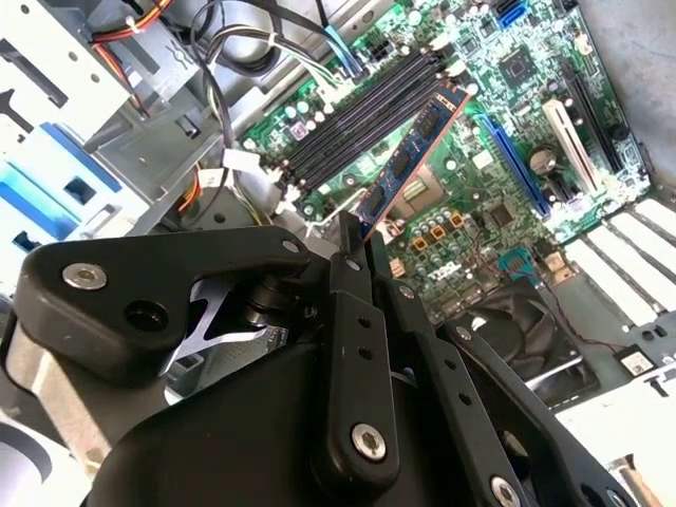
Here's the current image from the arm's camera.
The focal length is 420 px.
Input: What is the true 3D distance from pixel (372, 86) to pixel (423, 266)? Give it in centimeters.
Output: approx. 16.3 cm
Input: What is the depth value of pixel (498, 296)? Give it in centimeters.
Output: approx. 33.4 cm
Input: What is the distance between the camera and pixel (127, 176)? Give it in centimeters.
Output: approx. 19.6 cm
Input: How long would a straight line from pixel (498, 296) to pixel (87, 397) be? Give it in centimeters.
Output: approx. 31.7 cm
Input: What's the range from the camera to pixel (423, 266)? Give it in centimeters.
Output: approx. 38.0 cm
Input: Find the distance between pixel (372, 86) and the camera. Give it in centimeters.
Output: approx. 30.0 cm
